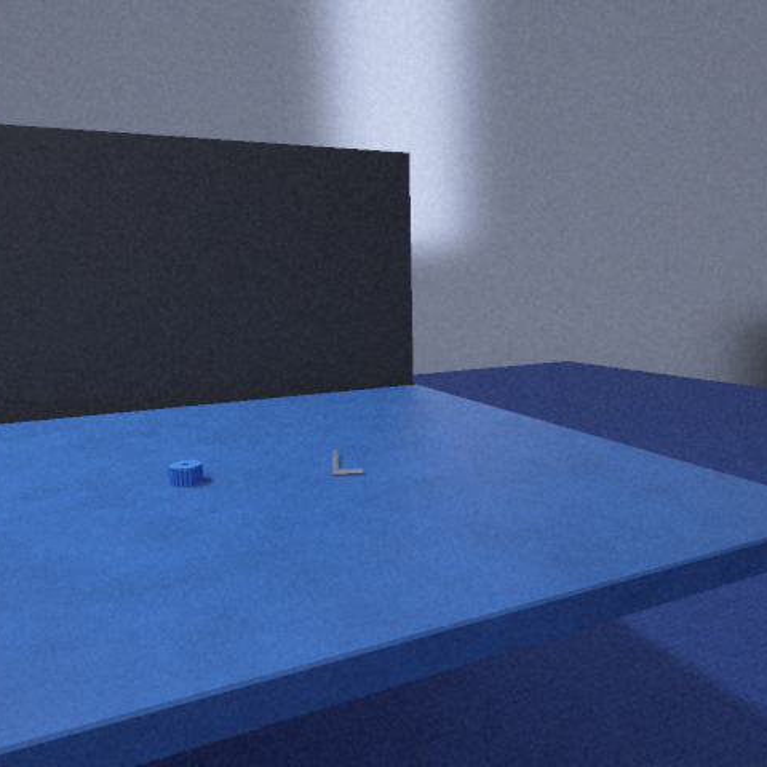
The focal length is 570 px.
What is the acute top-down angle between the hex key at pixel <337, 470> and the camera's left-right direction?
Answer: about 85 deg
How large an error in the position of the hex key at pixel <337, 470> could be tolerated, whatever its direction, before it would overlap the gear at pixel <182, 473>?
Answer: about 0.143 metres
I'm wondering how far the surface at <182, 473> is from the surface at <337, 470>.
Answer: about 0.166 metres
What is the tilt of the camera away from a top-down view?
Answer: about 81 deg
